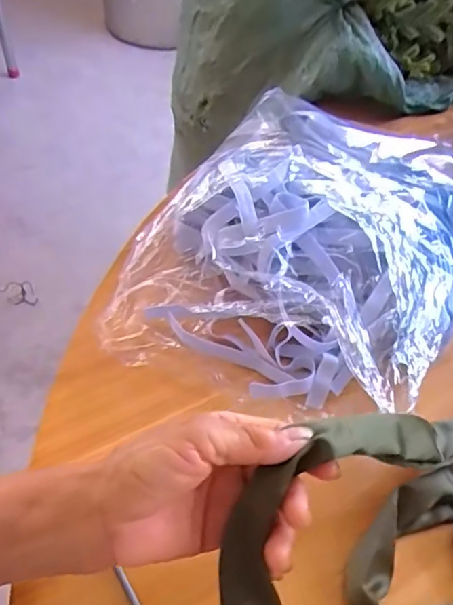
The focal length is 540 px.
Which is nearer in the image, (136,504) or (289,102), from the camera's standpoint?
(136,504)

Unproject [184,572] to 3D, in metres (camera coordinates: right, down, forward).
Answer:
(-0.025, 0.159, 0.315)

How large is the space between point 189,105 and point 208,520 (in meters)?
0.632

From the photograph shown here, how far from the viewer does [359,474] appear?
0.365m

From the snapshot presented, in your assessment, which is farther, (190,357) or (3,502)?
(190,357)

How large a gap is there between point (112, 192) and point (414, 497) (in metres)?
1.829

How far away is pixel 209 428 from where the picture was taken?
0.840 feet

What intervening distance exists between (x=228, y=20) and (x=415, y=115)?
25.4 centimetres

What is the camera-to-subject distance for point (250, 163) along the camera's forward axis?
454 mm

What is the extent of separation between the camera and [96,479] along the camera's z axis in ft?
0.821

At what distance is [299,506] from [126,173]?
6.276ft

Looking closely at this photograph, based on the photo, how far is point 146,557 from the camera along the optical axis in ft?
0.849

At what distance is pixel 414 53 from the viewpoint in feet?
2.133

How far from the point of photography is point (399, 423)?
0.979 ft

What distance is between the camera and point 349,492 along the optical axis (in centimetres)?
35.7

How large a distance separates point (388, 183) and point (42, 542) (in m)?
0.355

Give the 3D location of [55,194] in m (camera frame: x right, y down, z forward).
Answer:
(-0.622, -0.394, 2.026)

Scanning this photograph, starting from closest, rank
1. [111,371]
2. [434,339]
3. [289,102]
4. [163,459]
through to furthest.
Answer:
[163,459], [434,339], [111,371], [289,102]

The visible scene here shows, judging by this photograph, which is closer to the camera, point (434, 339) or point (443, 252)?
point (434, 339)

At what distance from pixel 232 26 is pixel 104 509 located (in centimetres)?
60.7

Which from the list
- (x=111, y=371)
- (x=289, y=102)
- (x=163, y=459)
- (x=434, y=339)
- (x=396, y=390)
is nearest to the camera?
(x=163, y=459)

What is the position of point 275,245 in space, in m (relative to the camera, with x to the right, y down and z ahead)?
(0.036, -0.042, 0.399)

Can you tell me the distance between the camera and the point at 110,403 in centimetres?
39.0
